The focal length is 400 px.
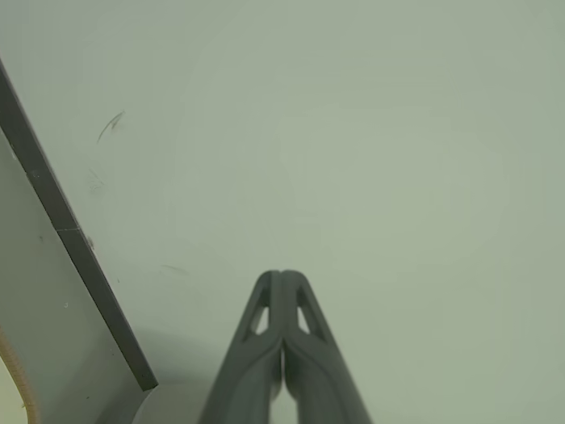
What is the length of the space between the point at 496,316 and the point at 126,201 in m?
0.620

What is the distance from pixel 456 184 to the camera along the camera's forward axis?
1.721 ft

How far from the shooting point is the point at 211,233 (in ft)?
2.059

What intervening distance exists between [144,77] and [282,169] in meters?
0.214

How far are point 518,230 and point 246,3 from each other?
1.500 ft

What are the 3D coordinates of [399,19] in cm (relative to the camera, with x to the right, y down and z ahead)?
(13.1, -21.1, 45.0)

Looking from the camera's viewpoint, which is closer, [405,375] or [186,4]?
[186,4]

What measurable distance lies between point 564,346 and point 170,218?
680 millimetres

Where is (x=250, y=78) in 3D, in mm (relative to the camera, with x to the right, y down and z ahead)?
(-38, -164, 506)

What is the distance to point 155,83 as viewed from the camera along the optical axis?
0.527 meters

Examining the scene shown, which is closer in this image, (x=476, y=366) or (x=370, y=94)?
(x=370, y=94)

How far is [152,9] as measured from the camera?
0.485 meters

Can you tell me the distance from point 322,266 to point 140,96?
1.176ft

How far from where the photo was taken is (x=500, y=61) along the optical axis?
0.448 metres

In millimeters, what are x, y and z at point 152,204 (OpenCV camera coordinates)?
(-200, -10, 620)

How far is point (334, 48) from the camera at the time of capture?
18.67 inches

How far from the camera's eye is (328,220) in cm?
58.2

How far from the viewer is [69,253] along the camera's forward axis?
0.691m

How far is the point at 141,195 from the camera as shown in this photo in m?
0.614

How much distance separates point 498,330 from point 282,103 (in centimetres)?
50.1

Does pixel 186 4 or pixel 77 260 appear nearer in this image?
pixel 186 4
